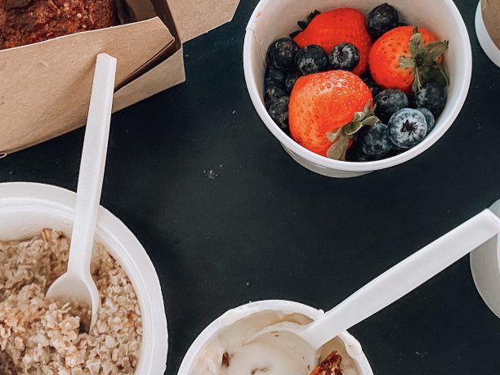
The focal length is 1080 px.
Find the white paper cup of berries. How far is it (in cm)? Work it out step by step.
Position in the image: (355, 62)
Edges: (245, 81), (470, 43)
Apparent span = √((470 - 245)² + (81 - 43)²) = 228 px
Real span ≈ 10.4 cm
Depth = focal length · real span / apparent span = 1080 · 10.4 / 228 = 49.3 cm
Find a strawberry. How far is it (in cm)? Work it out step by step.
Position in the image: (329, 111)
Edges: (301, 145), (357, 76)
Apparent span = √((357 - 301)² + (145 - 76)²) = 89 px
Real span ≈ 3.9 cm
Depth = focal length · real span / apparent span = 1080 · 3.9 / 89 = 47.3 cm
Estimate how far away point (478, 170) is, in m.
0.540
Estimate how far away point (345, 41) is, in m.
0.506
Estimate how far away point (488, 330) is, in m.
0.532
